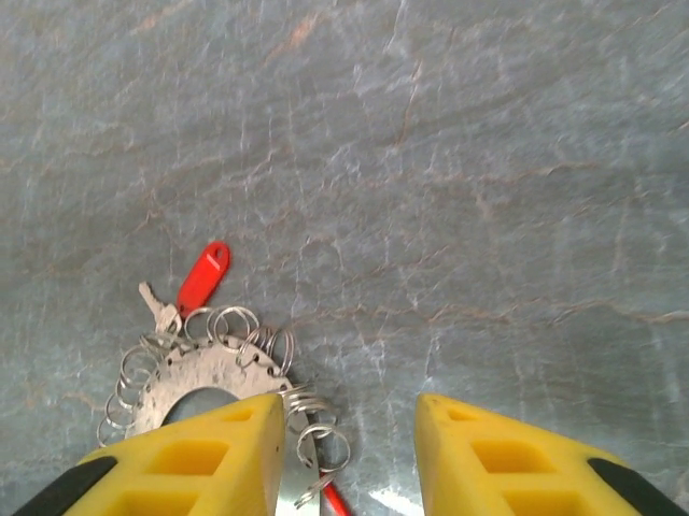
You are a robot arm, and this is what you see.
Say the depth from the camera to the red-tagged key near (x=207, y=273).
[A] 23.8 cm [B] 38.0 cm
[A] 23.8 cm
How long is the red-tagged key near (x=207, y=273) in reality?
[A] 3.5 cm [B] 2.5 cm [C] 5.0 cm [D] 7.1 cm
[C] 5.0 cm
